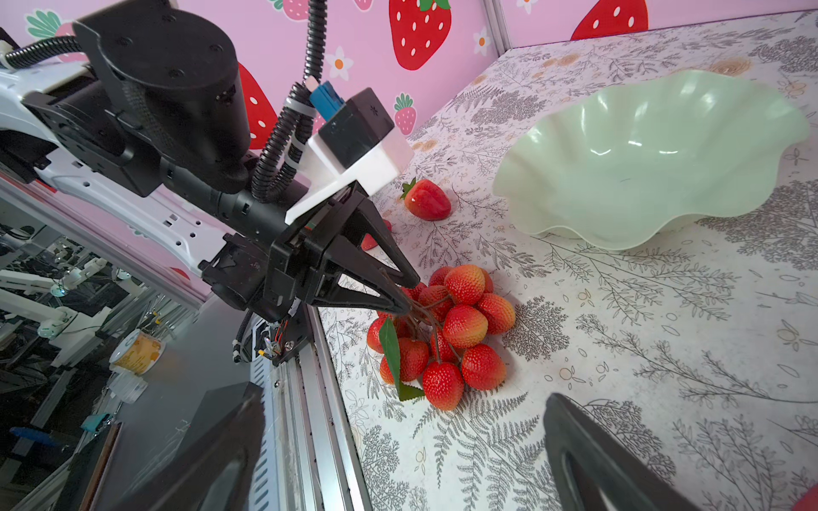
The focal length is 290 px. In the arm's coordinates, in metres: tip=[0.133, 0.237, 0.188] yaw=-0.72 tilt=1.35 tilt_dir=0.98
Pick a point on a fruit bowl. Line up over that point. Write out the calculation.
Fruit bowl: pixel (663, 153)
Where the gripper would land: (524, 507)
Gap right in the picture ≈ 0.235 m
Gap up in the picture ≈ 0.255 m
Picture right, in the arm's axes = (cos(yaw), sin(yaw)) = (cos(-0.72), sin(-0.72)) = (0.752, -0.659)
Picture up, in the arm's axes = (-sin(yaw), cos(yaw)) = (0.659, 0.752)
Move = gap right * picture right + gap up * picture up = 0.235 * (0.752, -0.659) + 0.255 * (0.659, 0.752) = (0.345, 0.037) m
Target = tip + move = (0.133, 0.237) + (0.345, 0.037) = (0.478, 0.274) m
Length of the move = sqrt(0.345^2 + 0.037^2) = 0.347 m
Already lined up (within 0.02 m)? 0.347 >= 0.02, so no
